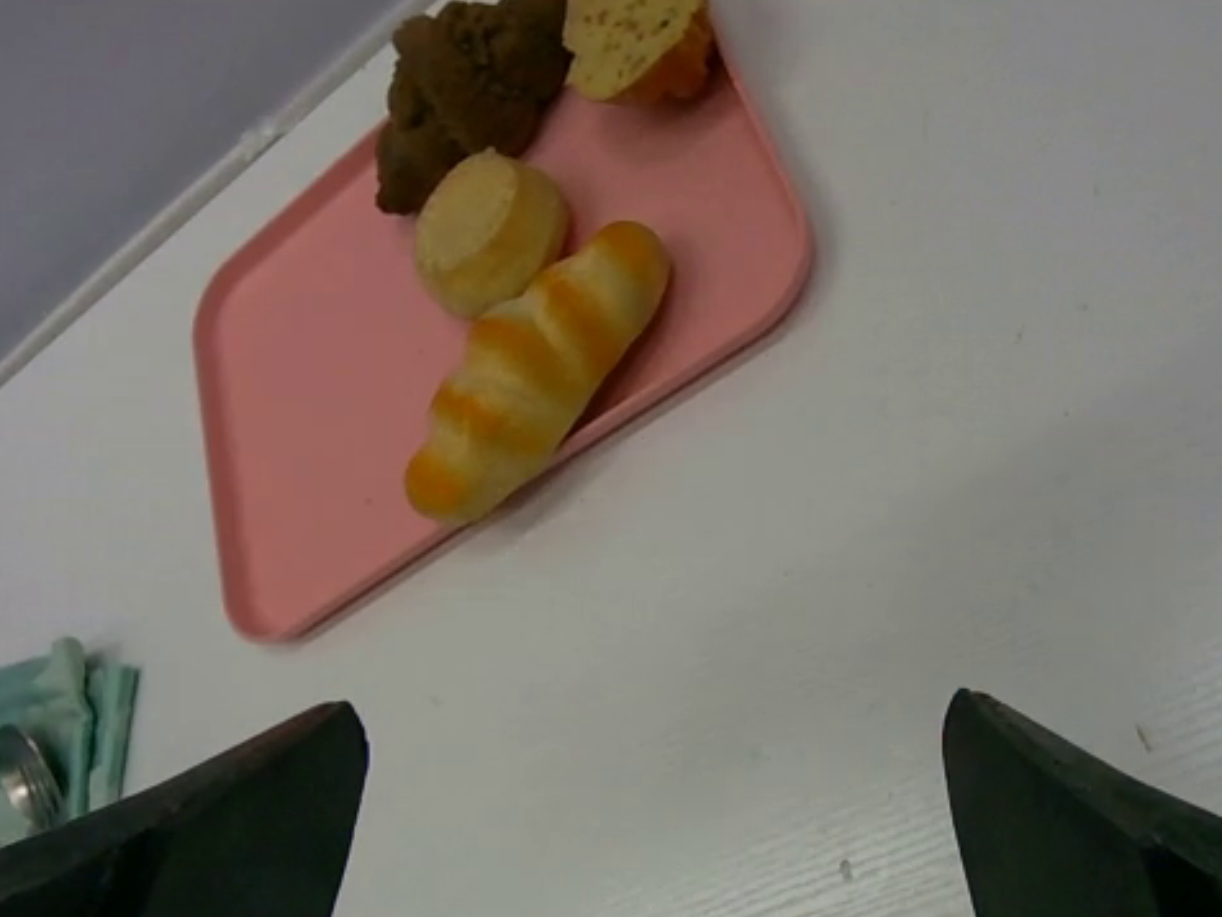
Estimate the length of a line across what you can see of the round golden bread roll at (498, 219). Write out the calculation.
Actual span ≈ 6.2 cm
Endpoints: (429, 289), (543, 175)
Apparent span = √((543 - 429)² + (289 - 175)²) = 161 px
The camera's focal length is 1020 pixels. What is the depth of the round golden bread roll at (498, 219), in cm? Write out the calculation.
Distance = focal length × actual span / apparent span = 1020 × 6.2 / 161 = 39.3 cm
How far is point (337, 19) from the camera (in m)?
0.536
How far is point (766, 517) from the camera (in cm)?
33.7
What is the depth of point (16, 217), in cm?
58.8
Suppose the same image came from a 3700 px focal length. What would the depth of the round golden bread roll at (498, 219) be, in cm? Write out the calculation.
Distance = focal length × actual span / apparent span = 3700 × 6.2 / 161 = 142.5 cm
